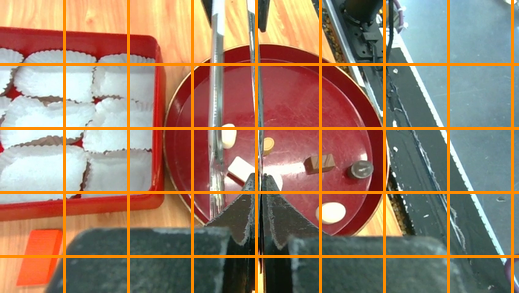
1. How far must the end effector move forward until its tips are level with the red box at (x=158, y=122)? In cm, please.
13.1 cm
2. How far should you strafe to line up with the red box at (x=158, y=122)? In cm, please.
11.9 cm left
